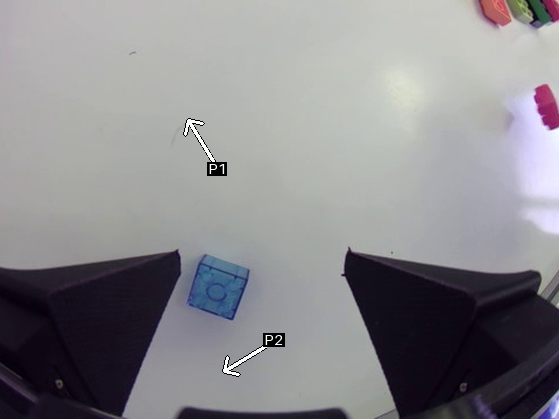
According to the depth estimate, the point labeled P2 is 17.9 centimetres from the camera.
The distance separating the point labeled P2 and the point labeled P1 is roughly 19.0 centimetres.
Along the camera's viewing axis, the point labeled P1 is 15.8 centimetres out.
